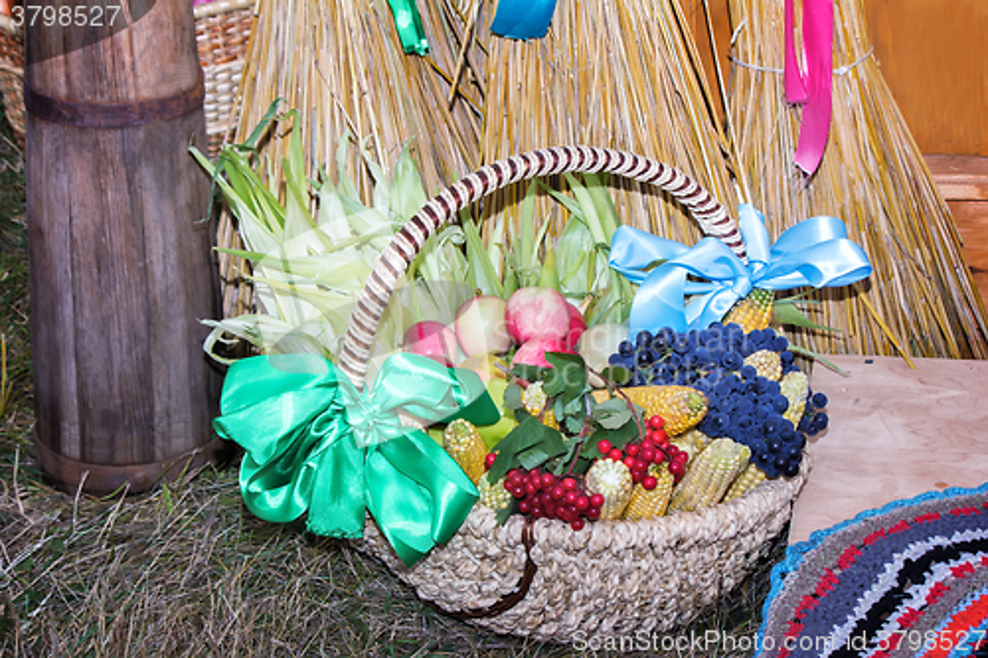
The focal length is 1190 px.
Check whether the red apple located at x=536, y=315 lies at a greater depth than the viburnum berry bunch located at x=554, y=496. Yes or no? Yes
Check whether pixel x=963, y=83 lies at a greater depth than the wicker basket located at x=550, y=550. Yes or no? Yes
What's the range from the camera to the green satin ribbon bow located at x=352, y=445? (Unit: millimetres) Roughly 1204 mm from the viewpoint.
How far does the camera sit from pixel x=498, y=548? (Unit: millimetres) It's roughly 1159 mm from the lens.
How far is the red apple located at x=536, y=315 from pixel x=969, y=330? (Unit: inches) My estimate is 24.5 in.
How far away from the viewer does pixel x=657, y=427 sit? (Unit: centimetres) It's roughly 115.8 cm from the lens.
